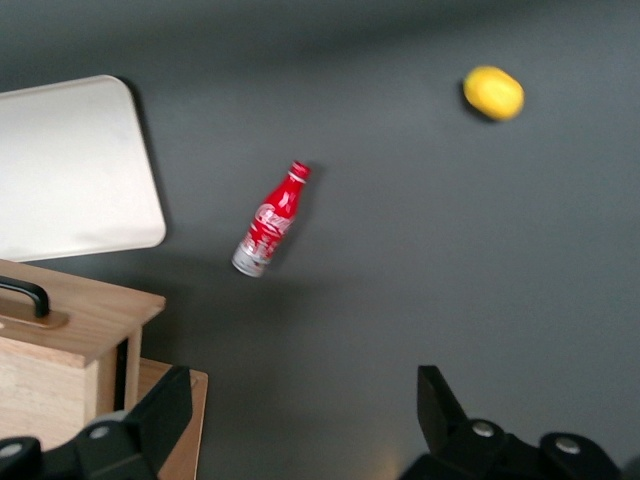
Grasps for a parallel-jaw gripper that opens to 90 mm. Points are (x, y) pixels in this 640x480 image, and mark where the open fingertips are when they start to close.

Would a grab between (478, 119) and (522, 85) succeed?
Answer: Yes

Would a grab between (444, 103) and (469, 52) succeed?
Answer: No

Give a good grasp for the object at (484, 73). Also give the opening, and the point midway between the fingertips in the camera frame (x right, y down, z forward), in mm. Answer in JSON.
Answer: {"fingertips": [[475, 117], [511, 69]], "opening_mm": 76, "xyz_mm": [229, -200, 521]}

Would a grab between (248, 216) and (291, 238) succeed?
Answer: Yes

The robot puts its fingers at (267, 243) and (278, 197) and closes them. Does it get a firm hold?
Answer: No

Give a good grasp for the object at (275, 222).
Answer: [[252, 208], [293, 232]]

